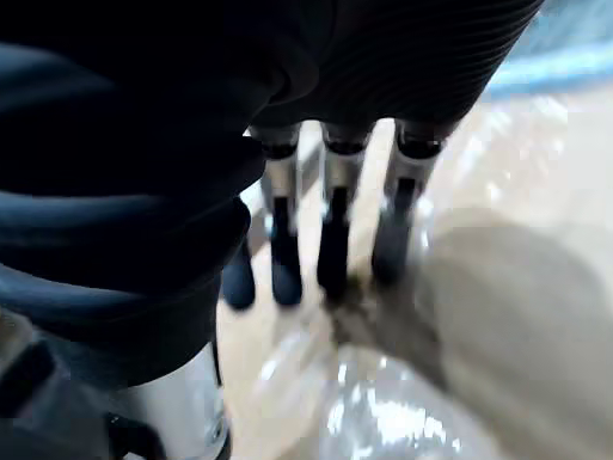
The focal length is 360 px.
The point at x=612, y=256 has a depth from the camera of 11.7 centimeters.
Out of the point at x=605, y=347 and the point at x=188, y=310, the one further from the camera is the point at x=605, y=347.
The point at x=139, y=414 is at a depth of 6.7 centimeters.
The real-world distance between the point at x=605, y=347 and the point at x=474, y=91 is approximately 6.8 centimeters.
distance from the point at x=612, y=256 to the point at x=139, y=414 is roughly 14.0 centimeters
In camera coordinates, the point at x=182, y=349 has a depth of 6.4 centimeters.
The point at x=550, y=384 sits 7.5 centimeters from the camera.
